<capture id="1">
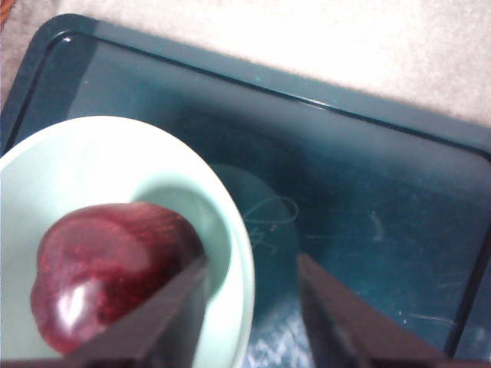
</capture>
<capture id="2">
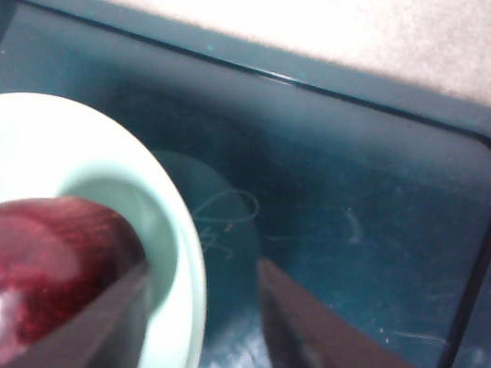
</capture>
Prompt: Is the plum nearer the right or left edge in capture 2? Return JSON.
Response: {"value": "left"}

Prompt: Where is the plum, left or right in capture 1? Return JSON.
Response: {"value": "left"}

